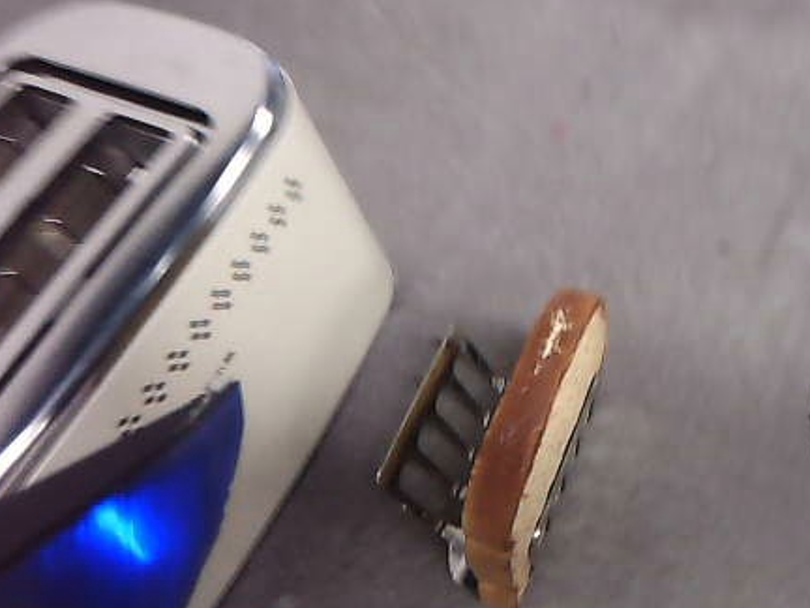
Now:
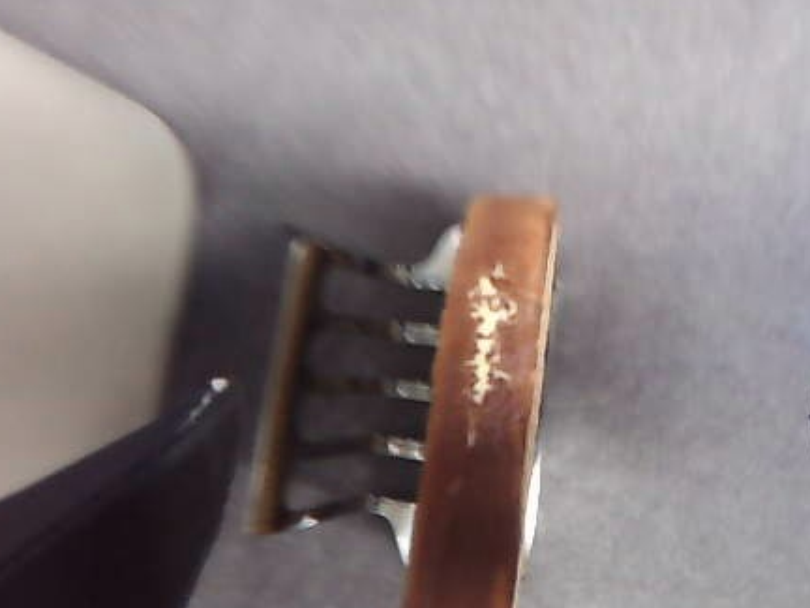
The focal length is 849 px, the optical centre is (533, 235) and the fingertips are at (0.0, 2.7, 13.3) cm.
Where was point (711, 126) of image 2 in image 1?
[721, 338]
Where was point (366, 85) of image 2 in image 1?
[509, 266]
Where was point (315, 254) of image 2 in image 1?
[457, 343]
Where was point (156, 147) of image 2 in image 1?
[384, 265]
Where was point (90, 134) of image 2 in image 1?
[349, 245]
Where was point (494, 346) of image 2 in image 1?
[556, 337]
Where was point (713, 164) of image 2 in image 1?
[718, 361]
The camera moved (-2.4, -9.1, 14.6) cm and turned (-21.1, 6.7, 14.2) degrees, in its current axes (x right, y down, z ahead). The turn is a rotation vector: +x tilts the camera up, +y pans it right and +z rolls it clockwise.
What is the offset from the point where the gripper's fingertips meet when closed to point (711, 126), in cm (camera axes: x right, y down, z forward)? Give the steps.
In image 1: (721, 338)
Lens distortion: small
Corrected for the turn = (721, 338) rotated by (21.1, -6.7, -14.2) degrees = (604, -14)
Shift in y = -14 - 126 = -140 px
Pixels from centre = -14 - 235 = -249 px
Depth = (focal length · move down - pixels from centre · move ahead) / shift = (849 · (-9.1) - (-249) · 14.6) / (-140) = (-7725.9 - (-3635.4)) / (-140) = -4090.5 / (-140) = 29.2 cm
Right of the camera = (x - centre x) · depth / focal length = (711 - 533) · 29.2 / 849 = 6.1 cm
Down from the camera = (y - centre y) · depth / focal length = (126 - 235) · 29.2 / 849 = -3.7 cm
Offset = (right, down, depth) - fingertips = (6.1, -3.7, 29.2) - (0.0, 2.7, 13.3) = (6.1, -6.4, 15.9) cm
Between the fingers? no
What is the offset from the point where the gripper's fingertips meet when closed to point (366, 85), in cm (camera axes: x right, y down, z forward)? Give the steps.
In image 1: (509, 266)
Lens distortion: small
Corrected for the turn = (509, 266) rotated by (21.1, -6.7, -14.2) degrees = (373, -37)
Shift in y = -37 - 85 = -122 px
Pixels from centre = -37 - 235 = -272 px
Depth = (focal length · move down - pixels from centre · move ahead) / shift = (849 · (-9.1) - (-272) · 14.6) / (-122) = (-7725.9 - (-3971.2)) / (-122) = -3754.7 / (-122) = 30.8 cm
Right of the camera = (x - centre x) · depth / focal length = (366 - 533) · 30.8 / 849 = -6.1 cm
Down from the camera = (y - centre y) · depth / focal length = (85 - 235) · 30.8 / 849 = -5.4 cm
Offset = (right, down, depth) - fingertips = (-6.1, -5.4, 30.8) - (0.0, 2.7, 13.3) = (-6.1, -8.1, 17.5) cm
Between the fingers? no
